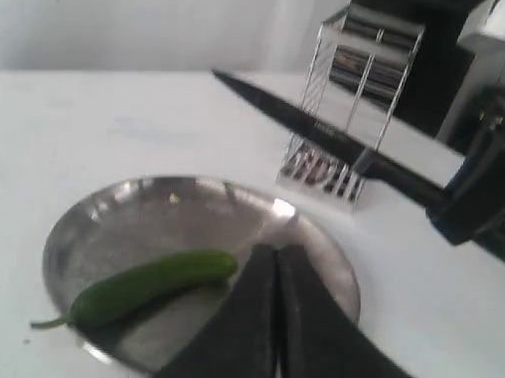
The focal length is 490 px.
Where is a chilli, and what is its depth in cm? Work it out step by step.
Pixel: (148, 284)
Edge pixels: (34, 328), (232, 254)
Size in the image = √((232 − 34)² + (328 − 254)²) = 211 px
Physical size ≈ 15.7 cm
Depth = focal length × physical size ÷ size in the image = 490 × 15.7 ÷ 211 = 36.5 cm
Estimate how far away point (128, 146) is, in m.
0.584
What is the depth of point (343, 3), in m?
1.185
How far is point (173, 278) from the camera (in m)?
0.377
